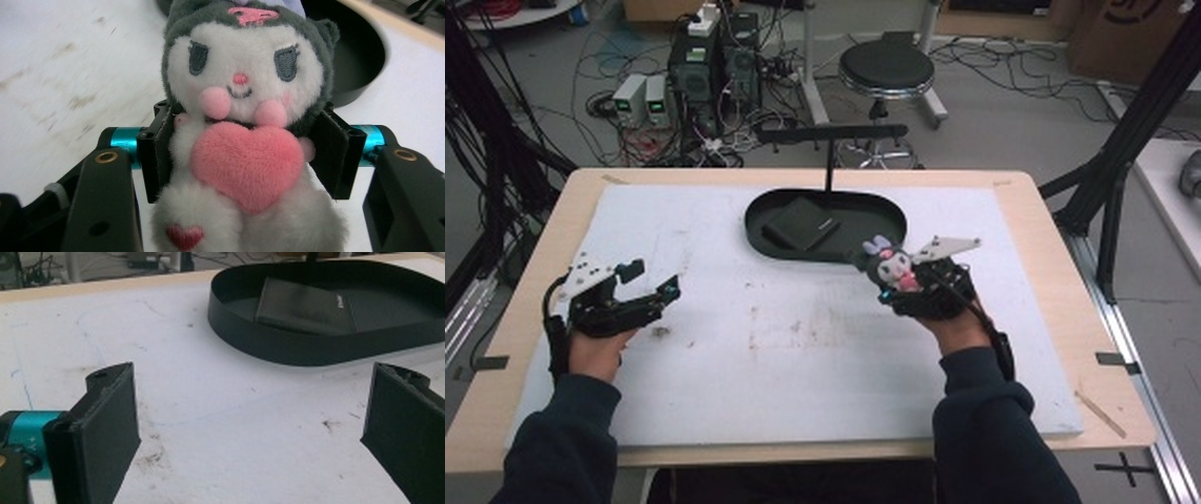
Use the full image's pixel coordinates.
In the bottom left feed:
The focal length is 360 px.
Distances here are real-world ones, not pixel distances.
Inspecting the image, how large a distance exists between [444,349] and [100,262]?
207.2 centimetres

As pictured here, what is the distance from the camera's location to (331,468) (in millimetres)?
211

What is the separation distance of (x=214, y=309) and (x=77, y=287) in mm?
159

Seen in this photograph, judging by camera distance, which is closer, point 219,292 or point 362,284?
point 219,292

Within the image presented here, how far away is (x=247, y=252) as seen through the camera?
103.03 inches

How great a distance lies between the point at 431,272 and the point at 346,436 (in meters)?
0.457

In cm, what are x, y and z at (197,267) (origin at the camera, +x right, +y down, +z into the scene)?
(-16.0, -69.7, 225.2)

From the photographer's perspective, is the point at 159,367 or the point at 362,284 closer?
the point at 159,367

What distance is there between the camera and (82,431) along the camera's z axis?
0.069 metres

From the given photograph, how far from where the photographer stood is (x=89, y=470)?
0.071 meters

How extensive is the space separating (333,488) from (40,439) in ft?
0.555

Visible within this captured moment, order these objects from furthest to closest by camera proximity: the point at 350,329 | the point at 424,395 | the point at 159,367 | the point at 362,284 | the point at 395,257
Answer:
the point at 395,257 > the point at 362,284 > the point at 350,329 > the point at 159,367 > the point at 424,395

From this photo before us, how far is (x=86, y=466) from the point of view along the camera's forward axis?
7.0 cm

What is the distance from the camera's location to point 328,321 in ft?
1.096

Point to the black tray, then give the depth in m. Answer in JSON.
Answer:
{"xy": [365, 334], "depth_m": 0.299}

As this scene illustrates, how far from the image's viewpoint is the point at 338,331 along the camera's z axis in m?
0.320

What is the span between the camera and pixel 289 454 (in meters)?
0.216

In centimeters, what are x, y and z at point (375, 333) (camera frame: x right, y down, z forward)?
(13.0, -3.8, 30.3)
